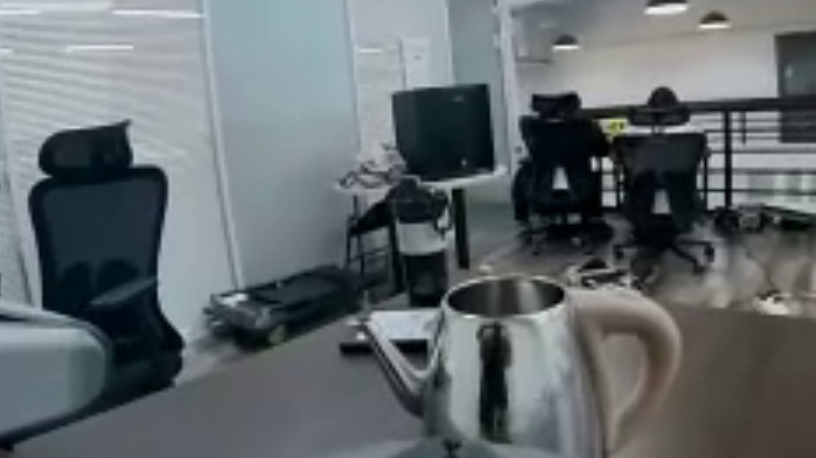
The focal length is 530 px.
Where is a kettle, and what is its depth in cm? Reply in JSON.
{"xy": [513, 372], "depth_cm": 36.0}
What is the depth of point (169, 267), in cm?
261.5
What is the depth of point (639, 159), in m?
2.871
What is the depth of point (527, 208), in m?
4.319
